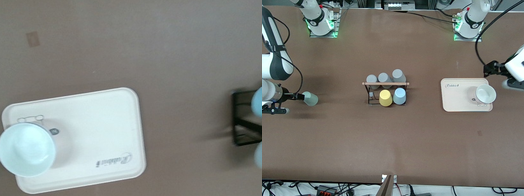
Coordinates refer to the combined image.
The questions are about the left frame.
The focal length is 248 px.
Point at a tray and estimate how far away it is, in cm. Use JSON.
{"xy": [104, 126], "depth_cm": 57.2}
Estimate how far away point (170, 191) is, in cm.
62.0
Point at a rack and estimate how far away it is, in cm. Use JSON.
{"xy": [240, 118], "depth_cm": 55.8}
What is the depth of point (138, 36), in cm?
53.6
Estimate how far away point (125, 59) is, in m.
0.55
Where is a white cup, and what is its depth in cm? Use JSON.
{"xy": [25, 149], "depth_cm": 55.6}
